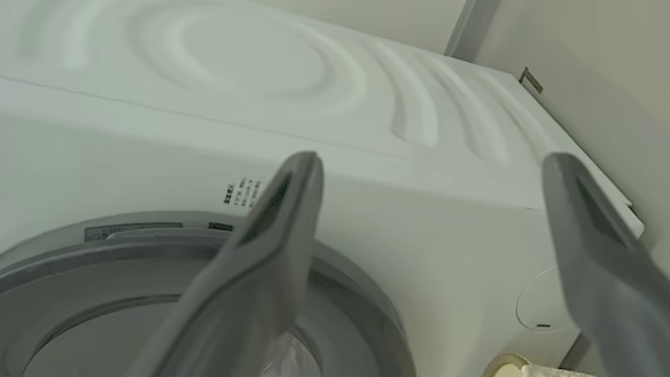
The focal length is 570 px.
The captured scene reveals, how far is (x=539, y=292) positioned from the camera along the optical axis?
53.9cm

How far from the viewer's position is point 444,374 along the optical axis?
57.8 centimetres

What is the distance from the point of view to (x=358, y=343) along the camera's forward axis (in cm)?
50.8

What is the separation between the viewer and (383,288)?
0.520m

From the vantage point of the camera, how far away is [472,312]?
54.1 centimetres

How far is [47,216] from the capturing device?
45.8 centimetres
